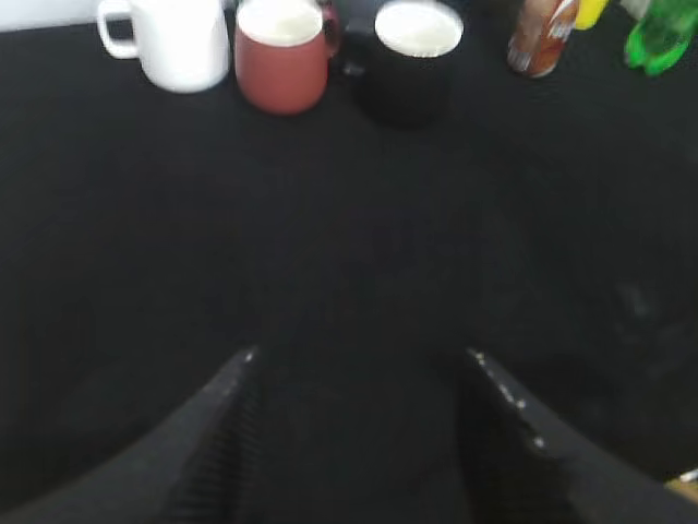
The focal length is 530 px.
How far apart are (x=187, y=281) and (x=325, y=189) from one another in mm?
141

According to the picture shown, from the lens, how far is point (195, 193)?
0.45 meters

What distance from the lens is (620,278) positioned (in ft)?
1.42

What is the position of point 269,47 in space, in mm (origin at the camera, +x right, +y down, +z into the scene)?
(-69, -171, 469)

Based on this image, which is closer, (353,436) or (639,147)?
(353,436)

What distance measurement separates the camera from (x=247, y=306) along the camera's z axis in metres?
0.39

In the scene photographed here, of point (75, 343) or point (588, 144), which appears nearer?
point (75, 343)

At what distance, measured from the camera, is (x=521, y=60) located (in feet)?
1.89

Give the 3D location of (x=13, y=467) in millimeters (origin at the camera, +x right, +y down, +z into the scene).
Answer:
(-196, 131, 316)

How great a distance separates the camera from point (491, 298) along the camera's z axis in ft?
1.35

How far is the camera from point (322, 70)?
20.23 inches

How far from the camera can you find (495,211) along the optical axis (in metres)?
0.47

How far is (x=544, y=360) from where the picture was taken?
0.38 m

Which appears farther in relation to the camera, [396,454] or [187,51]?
[187,51]

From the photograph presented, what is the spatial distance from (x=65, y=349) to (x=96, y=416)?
54 millimetres

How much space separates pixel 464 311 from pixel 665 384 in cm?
14.6

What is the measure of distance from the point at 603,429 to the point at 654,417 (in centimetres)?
3.9

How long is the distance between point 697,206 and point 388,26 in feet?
1.06

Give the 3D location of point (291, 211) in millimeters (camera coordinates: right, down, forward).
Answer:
(-48, -28, 448)

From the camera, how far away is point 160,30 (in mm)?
483

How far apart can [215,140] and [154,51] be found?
4.07 inches
